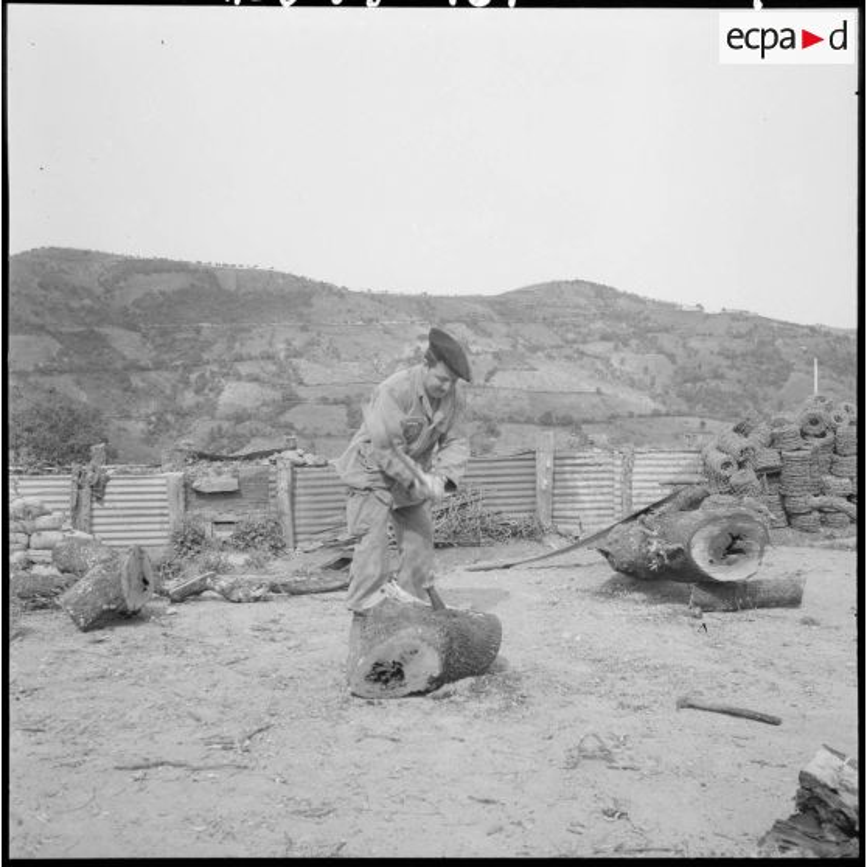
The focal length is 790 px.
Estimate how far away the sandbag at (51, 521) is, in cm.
835.2
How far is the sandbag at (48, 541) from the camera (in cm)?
818.8
